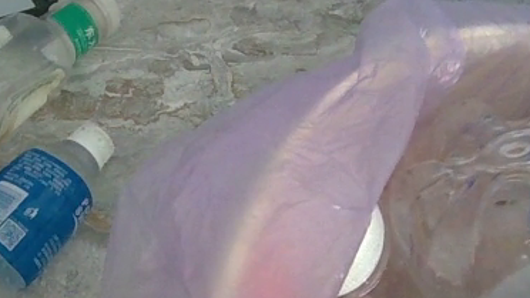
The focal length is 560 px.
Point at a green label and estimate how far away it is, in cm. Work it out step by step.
Position in the image: (74, 20)
Edge pixels: (64, 6), (92, 47)
Size in the image = √((92 − 64)² + (47 − 6)²) = 50 px
Physical size ≈ 3.5 cm
Depth = focal length × physical size ÷ size in the image = 560 × 3.5 ÷ 50 = 39.2 cm
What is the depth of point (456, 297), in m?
0.17
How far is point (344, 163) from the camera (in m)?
0.09
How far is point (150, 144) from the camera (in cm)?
44.4
